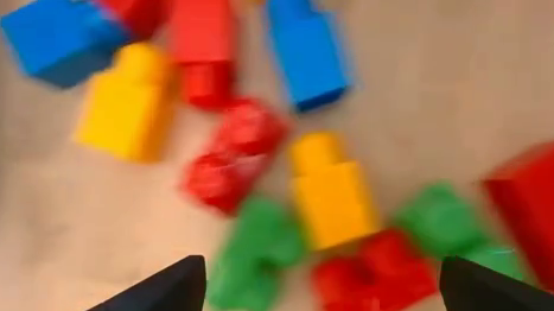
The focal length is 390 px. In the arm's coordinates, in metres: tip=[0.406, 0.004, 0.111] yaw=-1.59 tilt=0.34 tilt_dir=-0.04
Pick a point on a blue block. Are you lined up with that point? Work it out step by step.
Blue block: pixel (64, 36)
Where the gripper would land: (307, 249)
Error right in the picture ≈ -0.121 m
Error up in the picture ≈ 0.107 m
Picture right, in the arm's axes = (cos(yaw), sin(yaw)) = (cos(-1.59), sin(-1.59)) = (-0.019, -1.000)
Picture up, in the arm's axes = (-sin(yaw), cos(yaw)) = (1.000, -0.019)
Move = error right · picture right + error up · picture up = -0.121 · (-0.019, -1.000) + 0.107 · (1.000, -0.019) = (0.109, 0.119) m
New position = tip + move = (0.406, 0.004) + (0.109, 0.119) = (0.515, 0.123) m
Distance to move = √(0.109² + 0.119²) = 0.161 m
Lined up (within 0.02 m)? 0.161 ≥ 0.02, so no
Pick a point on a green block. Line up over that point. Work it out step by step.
Green block: pixel (265, 248)
Where the gripper would land: (307, 249)
Error right in the picture ≈ -0.021 m
Error up in the picture ≈ 0.001 m
Picture right, in the arm's axes = (cos(yaw), sin(yaw)) = (cos(-1.59), sin(-1.59)) = (-0.019, -1.000)
Picture up, in the arm's axes = (-sin(yaw), cos(yaw)) = (1.000, -0.019)
Move = error right · picture right + error up · picture up = -0.021 · (-0.019, -1.000) + 0.001 · (1.000, -0.019) = (0.001, 0.021) m
New position = tip + move = (0.406, 0.004) + (0.001, 0.021) = (0.407, 0.025) m
Distance to move = √(0.001² + 0.021²) = 0.021 m
Lined up already (within 0.02 m)? 0.021 ≥ 0.02, so no
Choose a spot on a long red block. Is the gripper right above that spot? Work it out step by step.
Long red block: pixel (370, 285)
Where the gripper would land: (307, 249)
Error right in the picture ≈ 0.031 m
Error up in the picture ≈ -0.018 m
Picture right, in the arm's axes = (cos(yaw), sin(yaw)) = (cos(-1.59), sin(-1.59)) = (-0.019, -1.000)
Picture up, in the arm's axes = (-sin(yaw), cos(yaw)) = (1.000, -0.019)
Move = error right · picture right + error up · picture up = 0.031 · (-0.019, -1.000) + (-0.018) · (1.000, -0.019) = (-0.019, -0.031) m
New position = tip + move = (0.406, 0.004) + (-0.019, -0.031) = (0.387, -0.027) m
Distance to move = √((-0.019)² + (-0.031)²) = 0.036 m
Lined up (within 0.02 m)? 0.036 ≥ 0.02, so no
